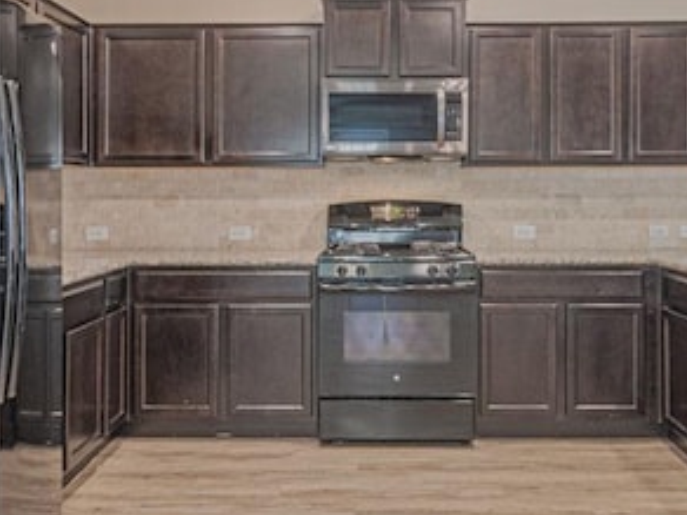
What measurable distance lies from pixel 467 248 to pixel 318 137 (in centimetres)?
111

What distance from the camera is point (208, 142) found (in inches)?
196

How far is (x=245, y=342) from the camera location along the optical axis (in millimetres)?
4652

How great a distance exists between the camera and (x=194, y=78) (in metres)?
4.96

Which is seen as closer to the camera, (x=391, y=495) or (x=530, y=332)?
(x=391, y=495)

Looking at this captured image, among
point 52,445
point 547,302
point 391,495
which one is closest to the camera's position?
point 52,445

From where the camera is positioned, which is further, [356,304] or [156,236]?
[156,236]

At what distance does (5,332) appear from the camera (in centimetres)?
244

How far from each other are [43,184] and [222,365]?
2.02 metres

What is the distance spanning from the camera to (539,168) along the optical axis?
5050 mm

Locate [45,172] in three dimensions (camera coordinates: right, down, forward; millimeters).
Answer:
(-936, -272, 2854)

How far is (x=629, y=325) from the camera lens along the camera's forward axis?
446 centimetres

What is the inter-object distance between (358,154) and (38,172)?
90.5 inches

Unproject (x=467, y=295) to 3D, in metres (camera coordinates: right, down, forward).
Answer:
(0.66, 0.20, 4.48)

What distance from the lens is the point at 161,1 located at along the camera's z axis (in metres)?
5.29

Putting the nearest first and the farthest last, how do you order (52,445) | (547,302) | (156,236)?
(52,445) < (547,302) < (156,236)

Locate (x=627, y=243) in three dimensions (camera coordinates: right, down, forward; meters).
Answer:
(1.72, -0.09, 5.04)

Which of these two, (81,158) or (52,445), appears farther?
(81,158)

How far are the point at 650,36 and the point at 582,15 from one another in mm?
541

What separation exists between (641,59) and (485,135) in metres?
0.96

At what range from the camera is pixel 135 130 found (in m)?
5.01

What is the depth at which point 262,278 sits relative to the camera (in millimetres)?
4635

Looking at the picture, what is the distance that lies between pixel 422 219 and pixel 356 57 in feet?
3.40
